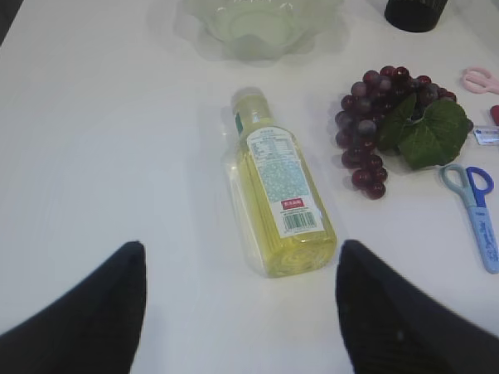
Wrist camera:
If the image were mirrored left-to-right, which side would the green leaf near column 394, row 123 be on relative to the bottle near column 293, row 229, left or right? left
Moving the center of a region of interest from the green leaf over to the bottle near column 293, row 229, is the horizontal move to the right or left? left
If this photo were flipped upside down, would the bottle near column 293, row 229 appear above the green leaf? yes
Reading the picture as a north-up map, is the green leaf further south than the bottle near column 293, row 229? no
